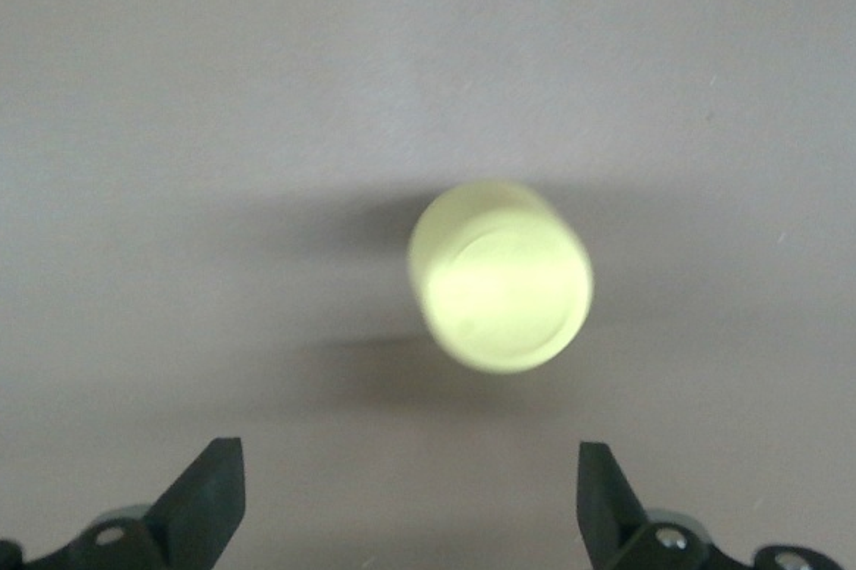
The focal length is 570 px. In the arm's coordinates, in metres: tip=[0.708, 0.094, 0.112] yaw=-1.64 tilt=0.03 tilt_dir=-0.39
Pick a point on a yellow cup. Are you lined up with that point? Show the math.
Yellow cup: at (502, 275)
Going straight down, the gripper lands at: (428, 349)
Error right in the image: about 0.028 m
Error up in the image: about 0.048 m
Image right, in the arm's axes = (cos(yaw), sin(yaw)) = (cos(-1.64), sin(-1.64)) = (-0.069, -0.998)
Image up, in the arm's axes = (-sin(yaw), cos(yaw)) = (0.998, -0.069)
Move = error right * image right + error up * image up = 0.028 * (-0.069, -0.998) + 0.048 * (0.998, -0.069) = (0.046, -0.031) m
Goal = tip + move = (0.708, 0.094) + (0.046, -0.031) = (0.754, 0.063) m
Length of the move = sqrt(0.046^2 + (-0.031)^2) = 0.055 m
Lined up (within 0.02 m)? 0.055 >= 0.02, so no
